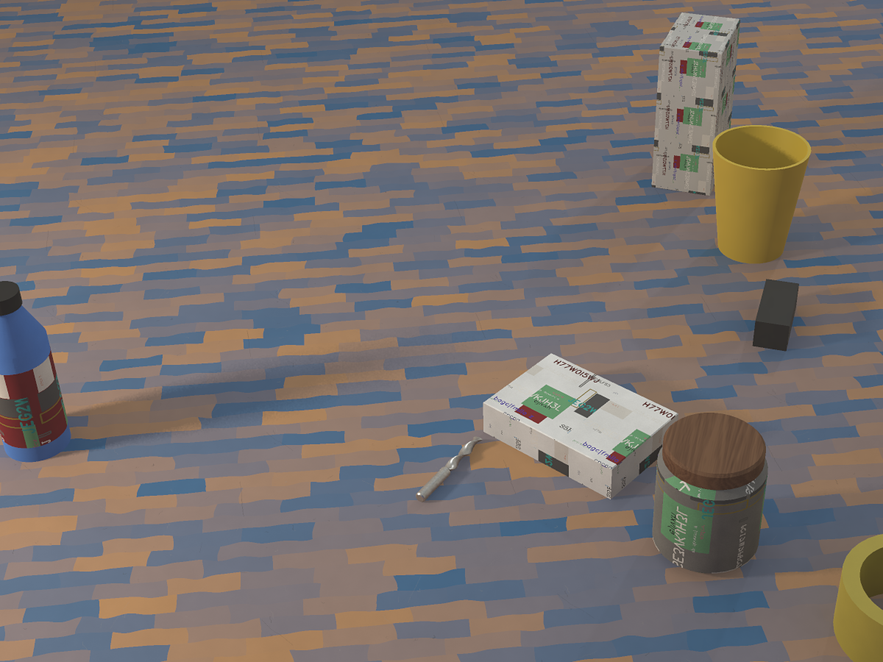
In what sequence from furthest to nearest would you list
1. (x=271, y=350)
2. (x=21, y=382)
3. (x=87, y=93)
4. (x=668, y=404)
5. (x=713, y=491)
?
(x=87, y=93) → (x=271, y=350) → (x=668, y=404) → (x=21, y=382) → (x=713, y=491)

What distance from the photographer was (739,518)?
0.989 m

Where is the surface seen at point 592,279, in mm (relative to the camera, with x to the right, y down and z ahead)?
(146, -49, 1351)

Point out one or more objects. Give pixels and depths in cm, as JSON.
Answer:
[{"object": "cup", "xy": [757, 192], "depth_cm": 130.8}]

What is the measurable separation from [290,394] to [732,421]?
398 millimetres

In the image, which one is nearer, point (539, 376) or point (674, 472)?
point (674, 472)

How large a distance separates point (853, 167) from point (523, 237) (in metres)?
0.384

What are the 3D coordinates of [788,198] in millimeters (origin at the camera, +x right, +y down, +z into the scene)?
(327, -124, 1320)

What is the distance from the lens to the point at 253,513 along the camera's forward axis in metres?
1.095

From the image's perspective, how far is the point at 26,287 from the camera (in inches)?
54.14

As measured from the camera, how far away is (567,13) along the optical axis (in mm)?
1891

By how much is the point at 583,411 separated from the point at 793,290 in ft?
0.887

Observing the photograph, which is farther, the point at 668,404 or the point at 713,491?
the point at 668,404

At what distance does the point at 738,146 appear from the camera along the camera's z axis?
1.369 meters

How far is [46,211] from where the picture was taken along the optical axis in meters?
1.497

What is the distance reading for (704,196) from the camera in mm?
1476

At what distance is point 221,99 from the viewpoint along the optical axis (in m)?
1.708

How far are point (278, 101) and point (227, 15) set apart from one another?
0.293 m
